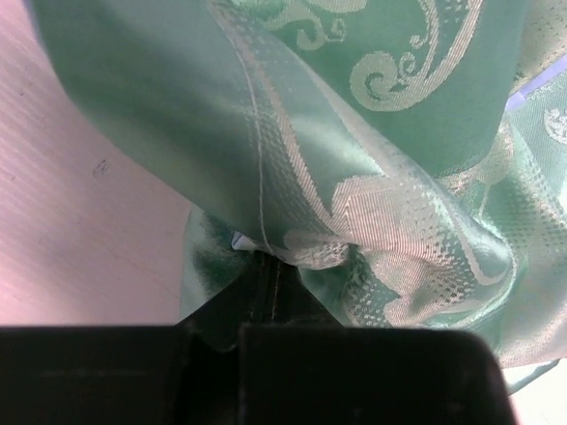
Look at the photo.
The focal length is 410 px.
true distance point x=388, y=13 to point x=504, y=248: 8 cm
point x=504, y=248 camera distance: 12 cm
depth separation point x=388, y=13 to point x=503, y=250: 3 cm
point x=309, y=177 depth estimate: 8 cm
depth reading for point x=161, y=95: 8 cm
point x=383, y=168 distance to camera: 9 cm
